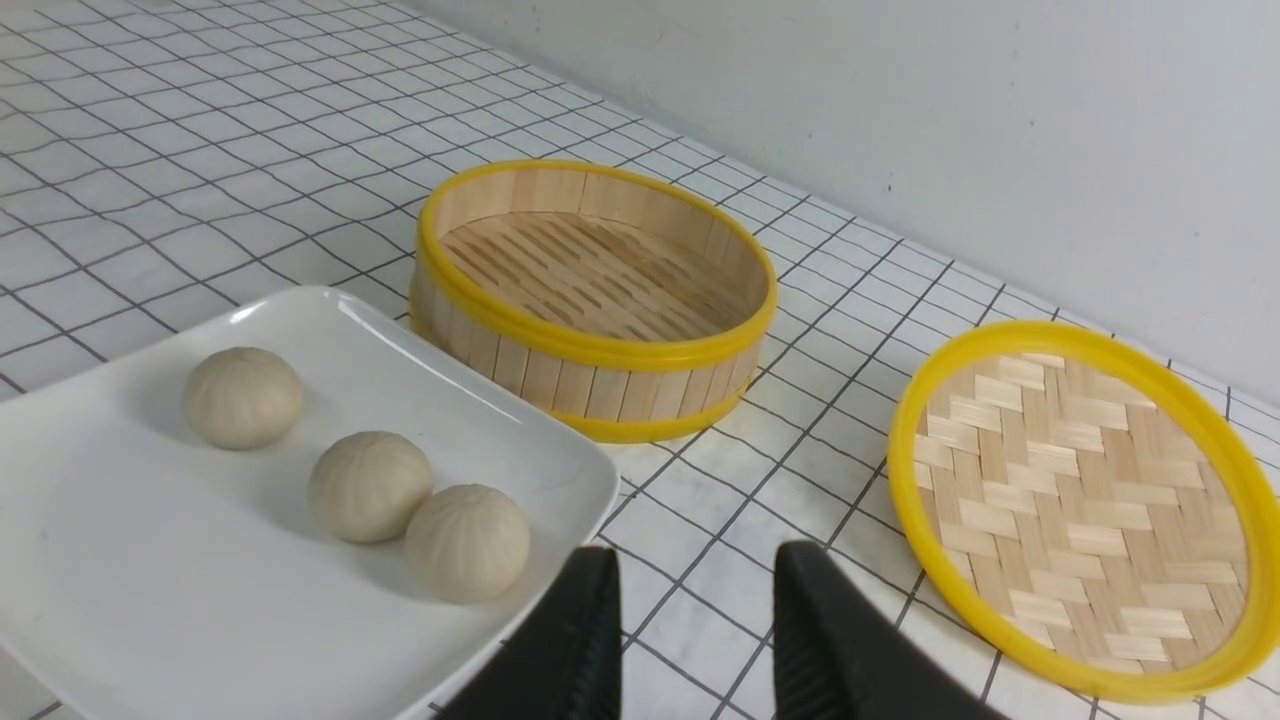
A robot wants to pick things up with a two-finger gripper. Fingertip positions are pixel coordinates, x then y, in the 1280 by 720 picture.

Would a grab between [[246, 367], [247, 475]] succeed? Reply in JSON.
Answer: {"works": true}

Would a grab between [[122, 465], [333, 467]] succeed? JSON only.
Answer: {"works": false, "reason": "misses"}

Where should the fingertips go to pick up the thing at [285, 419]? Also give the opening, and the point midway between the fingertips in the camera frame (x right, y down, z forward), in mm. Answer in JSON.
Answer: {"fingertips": [[154, 408], [328, 428]], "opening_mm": 79, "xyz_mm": [-202, 20, 442]}

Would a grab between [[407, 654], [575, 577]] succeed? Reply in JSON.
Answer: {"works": false, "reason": "slips"}

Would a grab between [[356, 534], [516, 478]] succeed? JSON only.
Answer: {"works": false, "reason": "slips"}

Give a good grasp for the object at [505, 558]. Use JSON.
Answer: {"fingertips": [[380, 560], [551, 556]]}

